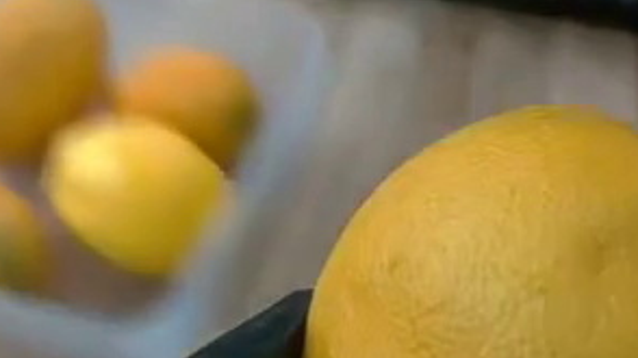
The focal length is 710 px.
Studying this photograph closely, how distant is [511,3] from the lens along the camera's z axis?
478mm

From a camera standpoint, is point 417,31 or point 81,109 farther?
point 417,31

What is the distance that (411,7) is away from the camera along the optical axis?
486 mm

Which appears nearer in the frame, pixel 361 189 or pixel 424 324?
pixel 424 324

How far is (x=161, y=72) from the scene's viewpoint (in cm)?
36.6

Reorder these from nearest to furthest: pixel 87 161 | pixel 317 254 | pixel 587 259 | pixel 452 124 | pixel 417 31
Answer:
1. pixel 587 259
2. pixel 87 161
3. pixel 317 254
4. pixel 452 124
5. pixel 417 31

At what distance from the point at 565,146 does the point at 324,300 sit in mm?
36

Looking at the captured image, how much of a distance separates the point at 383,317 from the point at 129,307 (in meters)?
0.28

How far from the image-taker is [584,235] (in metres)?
0.07

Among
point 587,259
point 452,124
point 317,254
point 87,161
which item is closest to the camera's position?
point 587,259

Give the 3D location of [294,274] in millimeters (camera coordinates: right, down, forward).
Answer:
(-10, 47, 349)

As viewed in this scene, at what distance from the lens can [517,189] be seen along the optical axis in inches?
3.09

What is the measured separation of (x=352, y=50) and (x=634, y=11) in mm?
197

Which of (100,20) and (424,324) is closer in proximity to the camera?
(424,324)

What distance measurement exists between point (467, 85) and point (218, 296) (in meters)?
0.20

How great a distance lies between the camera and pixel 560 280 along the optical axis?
7.1 centimetres

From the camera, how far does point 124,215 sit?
0.31 m

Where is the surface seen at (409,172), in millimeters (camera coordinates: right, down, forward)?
(12, -1, 92)

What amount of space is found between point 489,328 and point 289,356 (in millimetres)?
30

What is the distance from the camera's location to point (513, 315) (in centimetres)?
7.0

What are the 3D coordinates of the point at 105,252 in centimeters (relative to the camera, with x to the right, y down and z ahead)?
(-8.8, 3.2, 32.2)

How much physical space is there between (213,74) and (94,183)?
0.08 m

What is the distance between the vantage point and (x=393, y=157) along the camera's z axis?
1.304ft
